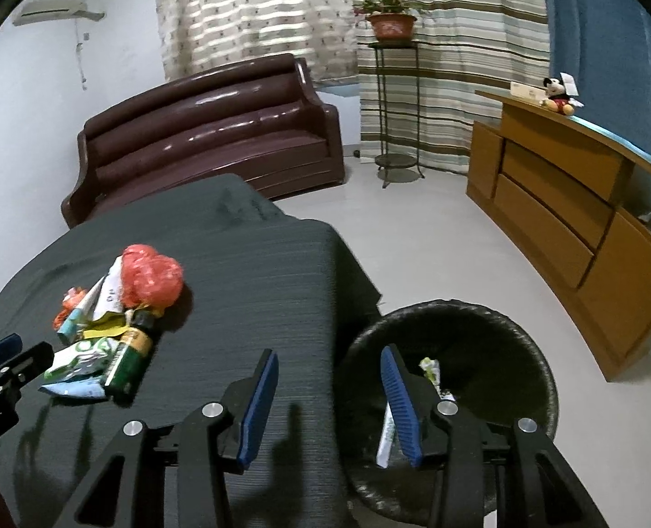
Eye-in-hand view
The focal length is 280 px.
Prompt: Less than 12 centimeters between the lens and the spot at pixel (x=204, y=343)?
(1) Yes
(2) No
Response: (2)

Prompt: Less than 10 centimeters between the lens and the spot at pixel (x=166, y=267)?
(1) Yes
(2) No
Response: (2)

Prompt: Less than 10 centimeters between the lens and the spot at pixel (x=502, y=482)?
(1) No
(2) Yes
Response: (2)

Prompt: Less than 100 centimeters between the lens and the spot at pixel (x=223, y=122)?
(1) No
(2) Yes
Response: (1)

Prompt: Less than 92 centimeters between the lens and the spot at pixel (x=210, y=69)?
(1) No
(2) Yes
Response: (1)

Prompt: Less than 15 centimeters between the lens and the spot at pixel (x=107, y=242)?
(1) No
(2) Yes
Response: (1)

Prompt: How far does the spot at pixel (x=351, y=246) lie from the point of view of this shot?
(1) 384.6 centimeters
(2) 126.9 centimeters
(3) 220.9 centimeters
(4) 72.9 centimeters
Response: (2)

